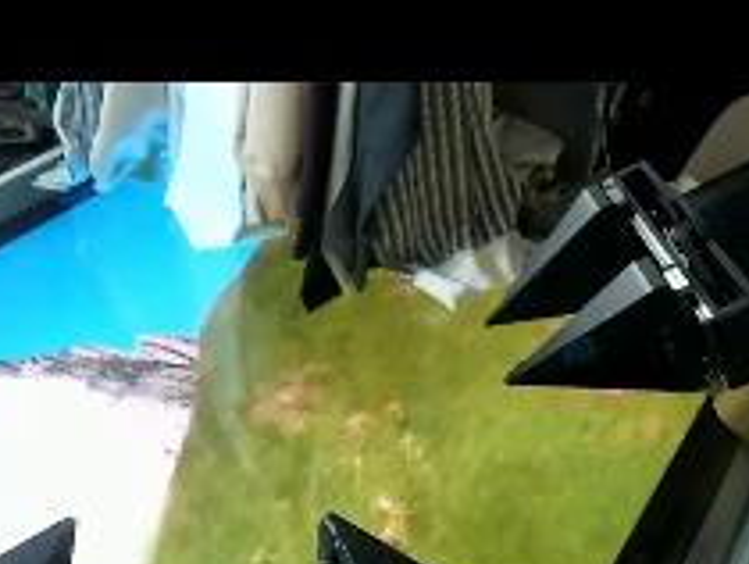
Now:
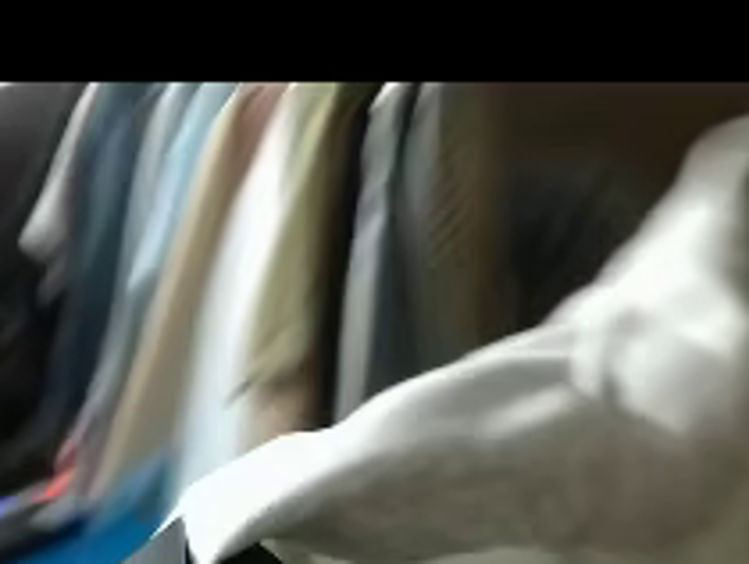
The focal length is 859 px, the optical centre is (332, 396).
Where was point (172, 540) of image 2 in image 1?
on the gripper
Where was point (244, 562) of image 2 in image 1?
on the gripper
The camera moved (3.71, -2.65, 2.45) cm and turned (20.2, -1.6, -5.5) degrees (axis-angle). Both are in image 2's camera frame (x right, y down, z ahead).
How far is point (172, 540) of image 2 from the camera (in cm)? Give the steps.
Match in image 1: it moves with the camera, so can't triangulate
Estimated depth ~ 14.5 cm
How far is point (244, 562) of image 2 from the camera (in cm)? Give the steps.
Match in image 1: it moves with the camera, so can't triangulate
Estimated depth ~ 13.5 cm
